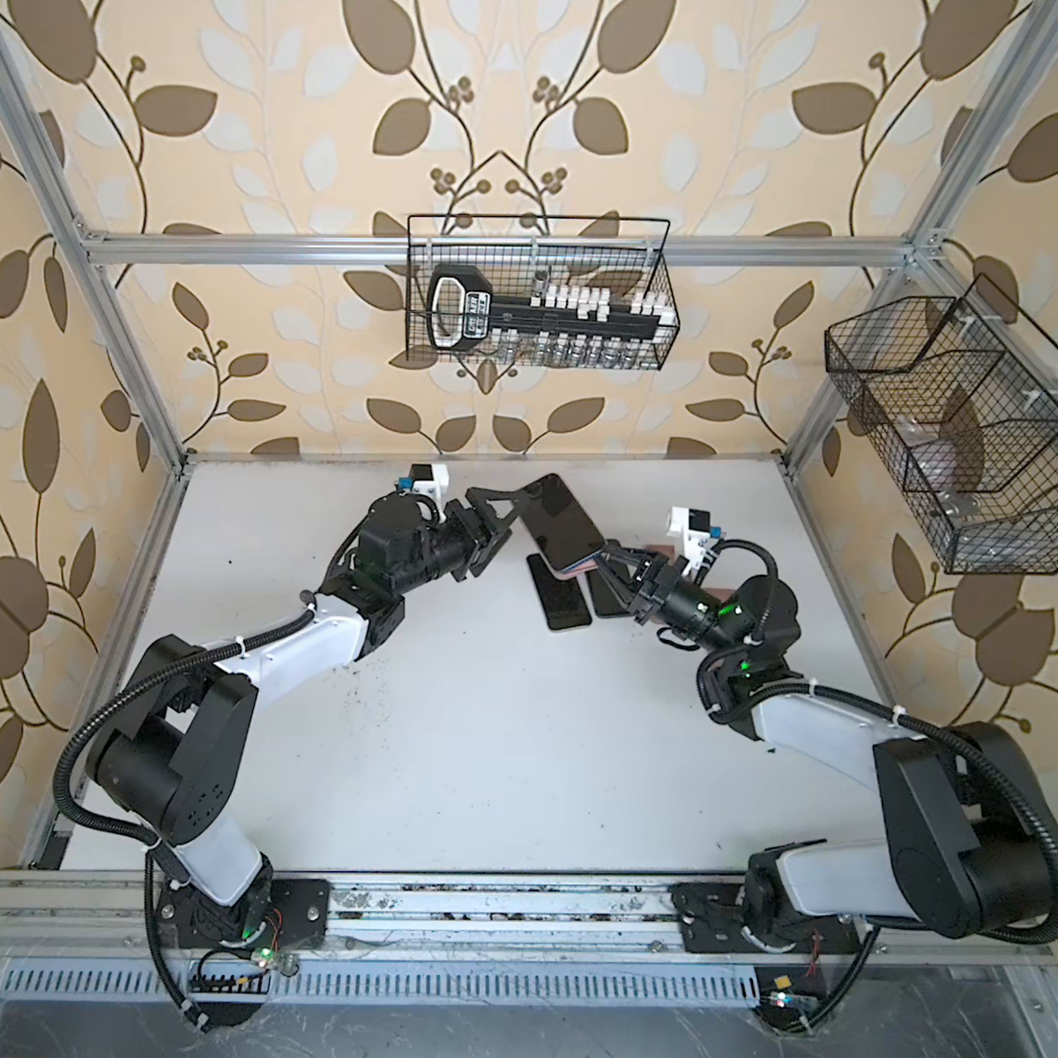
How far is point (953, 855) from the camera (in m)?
0.431
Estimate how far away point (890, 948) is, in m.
0.734
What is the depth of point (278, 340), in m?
1.066
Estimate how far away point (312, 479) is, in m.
1.222
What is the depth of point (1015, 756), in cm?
45.9
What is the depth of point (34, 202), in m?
0.871
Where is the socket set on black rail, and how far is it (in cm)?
(559, 319), 83.8 cm
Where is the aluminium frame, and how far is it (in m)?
(538, 934), 0.744 m
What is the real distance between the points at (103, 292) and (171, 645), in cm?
72.6
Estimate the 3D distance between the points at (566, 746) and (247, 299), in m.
0.818
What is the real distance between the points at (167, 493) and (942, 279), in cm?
128.4
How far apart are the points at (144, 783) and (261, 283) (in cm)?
76.8
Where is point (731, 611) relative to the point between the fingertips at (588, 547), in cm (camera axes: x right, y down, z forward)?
11.3, 6.0, -13.2
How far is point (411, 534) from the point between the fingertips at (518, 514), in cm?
19.4
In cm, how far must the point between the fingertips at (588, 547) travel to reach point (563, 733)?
28.7
